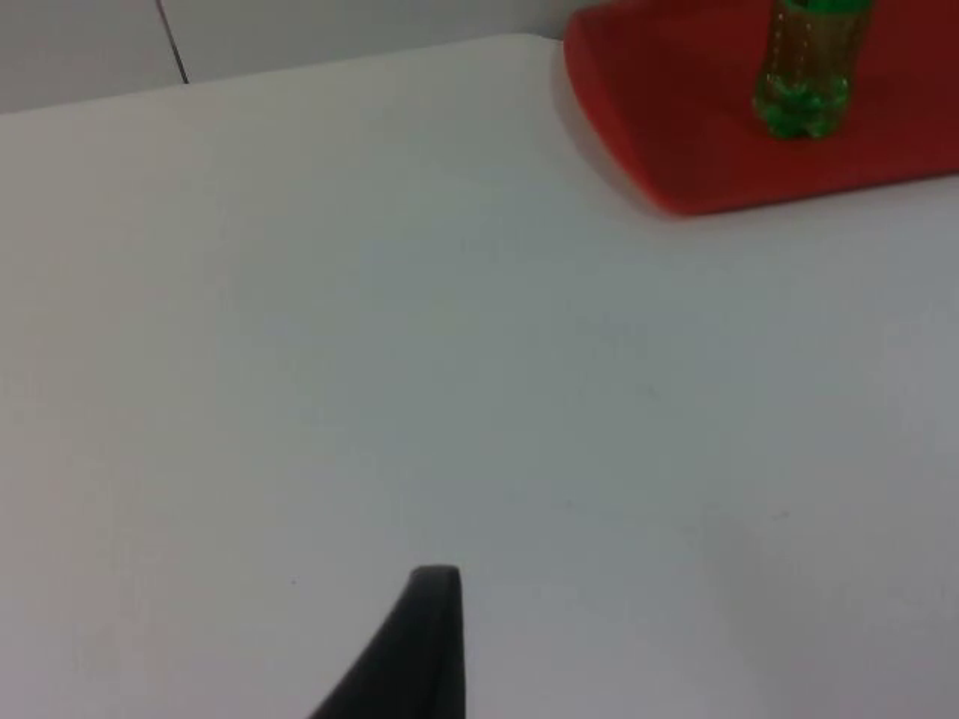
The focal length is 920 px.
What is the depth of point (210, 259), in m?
0.60
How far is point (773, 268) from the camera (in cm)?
57.1
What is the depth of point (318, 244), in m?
0.60
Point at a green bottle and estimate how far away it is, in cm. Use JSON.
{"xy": [803, 86], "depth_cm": 60.9}
